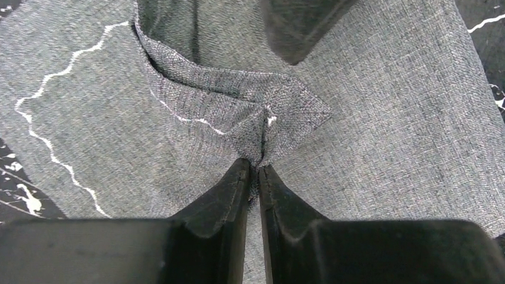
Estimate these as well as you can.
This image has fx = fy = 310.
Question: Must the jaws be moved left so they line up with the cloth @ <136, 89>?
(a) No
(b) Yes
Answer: b

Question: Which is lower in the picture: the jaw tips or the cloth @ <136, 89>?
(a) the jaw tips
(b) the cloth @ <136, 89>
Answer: a

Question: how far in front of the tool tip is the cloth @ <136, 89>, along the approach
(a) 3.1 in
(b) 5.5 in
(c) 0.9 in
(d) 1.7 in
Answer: d

